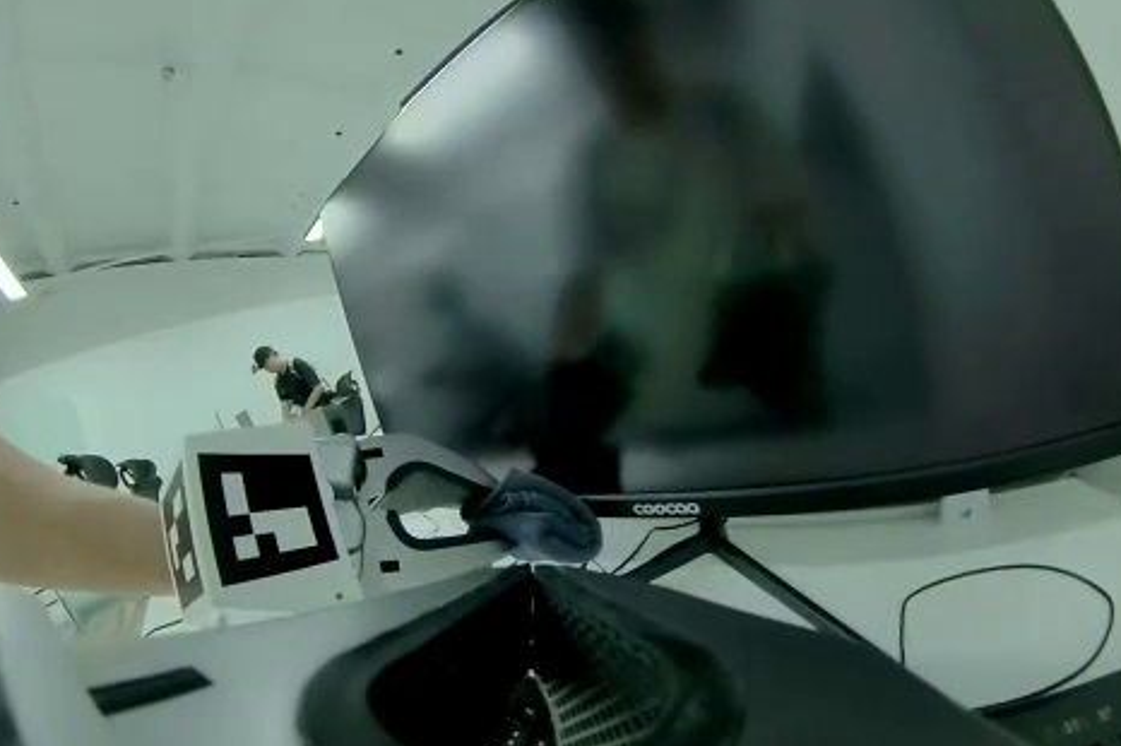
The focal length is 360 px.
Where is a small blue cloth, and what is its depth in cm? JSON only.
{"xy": [547, 525], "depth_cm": 21.5}
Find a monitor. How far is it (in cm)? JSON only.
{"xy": [766, 215], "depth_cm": 15.2}
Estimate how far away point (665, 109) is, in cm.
16.1
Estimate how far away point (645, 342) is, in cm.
20.8
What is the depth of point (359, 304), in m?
0.36
